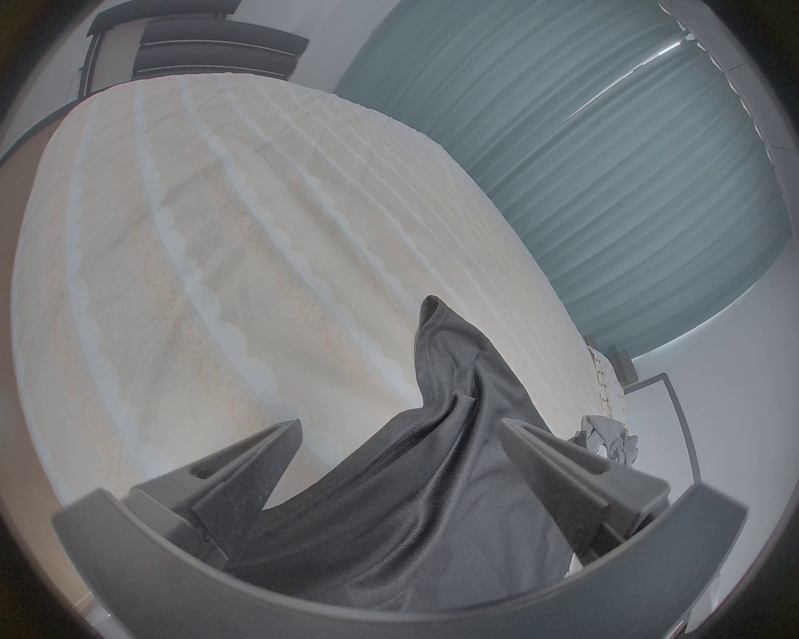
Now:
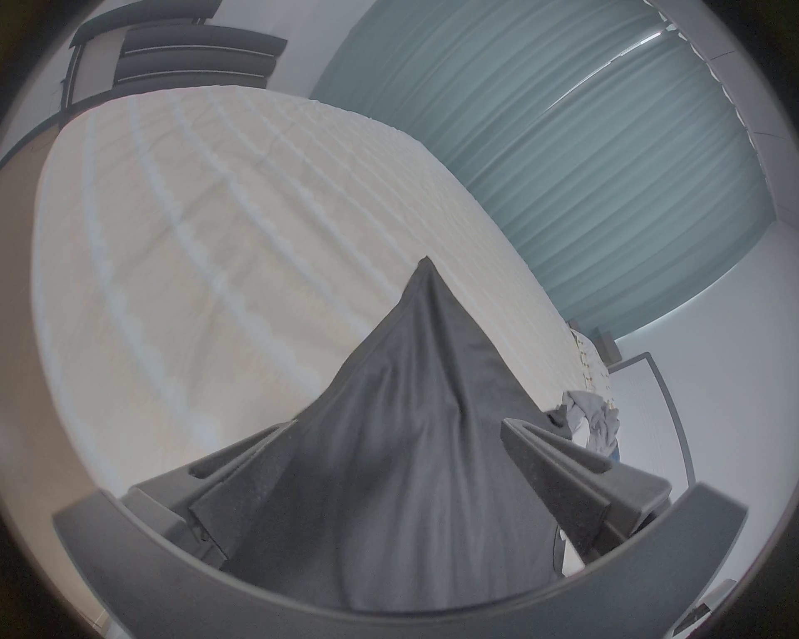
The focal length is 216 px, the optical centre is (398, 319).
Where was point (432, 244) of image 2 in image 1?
[454, 249]
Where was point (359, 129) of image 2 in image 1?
[378, 125]
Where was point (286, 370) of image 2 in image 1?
[265, 401]
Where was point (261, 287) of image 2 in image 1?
[243, 289]
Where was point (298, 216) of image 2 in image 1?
[300, 207]
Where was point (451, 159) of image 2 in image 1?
[472, 164]
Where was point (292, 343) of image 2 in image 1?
[276, 365]
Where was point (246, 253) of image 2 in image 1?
[230, 247]
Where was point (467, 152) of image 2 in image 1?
[489, 158]
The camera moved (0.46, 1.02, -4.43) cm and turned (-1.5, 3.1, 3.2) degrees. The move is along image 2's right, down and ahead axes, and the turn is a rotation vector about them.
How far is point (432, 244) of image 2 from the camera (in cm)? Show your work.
Match in image 1: (454, 249)
Lens distortion: small
Without the rotation = (454, 249) rotated by (1.5, -3.1, -3.2) degrees = (438, 241)
Disparity in x = 438 - 432 = 6 px, too small to triangulate
Estimated depth ≈ 39.7 cm
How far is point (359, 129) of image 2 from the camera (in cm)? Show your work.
Match in image 1: (378, 125)
Lens distortion: too large to triangulate
Estimated depth ≈ 51.2 cm
